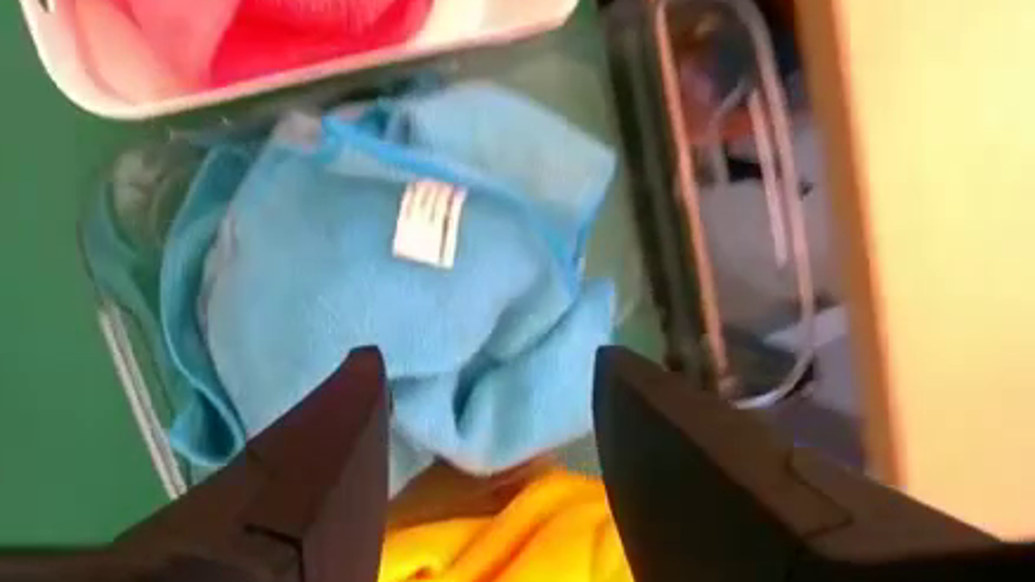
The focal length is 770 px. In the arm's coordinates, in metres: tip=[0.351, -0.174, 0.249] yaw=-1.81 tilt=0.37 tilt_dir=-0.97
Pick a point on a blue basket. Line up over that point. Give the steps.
Blue basket: at (367, 325)
Where the gripper would land: (330, 281)
Gap right in the picture ≈ 0.012 m
Gap up in the picture ≈ -0.015 m
Picture right, in the arm's axes = (cos(yaw), sin(yaw)) = (cos(-1.81), sin(-1.81)) = (-0.237, -0.972)
Picture up, in the arm's axes = (-sin(yaw), cos(yaw)) = (0.972, -0.237)
Move = gap right · picture right + gap up · picture up = 0.012 · (-0.237, -0.972) + (-0.015) · (0.972, -0.237) = (-0.017, -0.008) m
Target = tip + move = (0.351, -0.174) + (-0.017, -0.008) = (0.334, -0.182) m
Distance to move = √((-0.017)² + (-0.008)²) = 0.019 m
Already lined up (within 0.02 m)? 0.019 < 0.02, so yes
